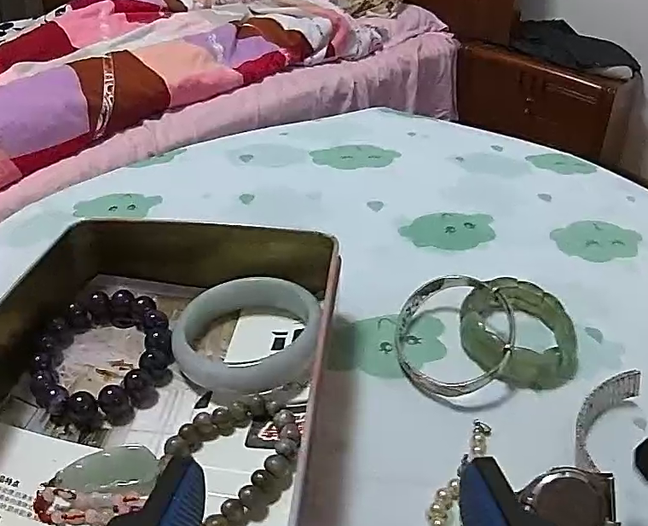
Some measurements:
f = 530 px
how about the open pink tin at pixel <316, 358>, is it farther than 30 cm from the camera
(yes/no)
No

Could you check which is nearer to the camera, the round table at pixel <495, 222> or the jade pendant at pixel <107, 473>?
The jade pendant.

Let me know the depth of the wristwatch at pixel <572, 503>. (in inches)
About 6.2 in from the camera.

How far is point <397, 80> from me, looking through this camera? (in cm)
About 139.3 cm from the camera.

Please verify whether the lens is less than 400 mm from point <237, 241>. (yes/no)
Yes

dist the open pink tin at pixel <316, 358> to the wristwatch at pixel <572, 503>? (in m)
Straight line: 0.107 m.

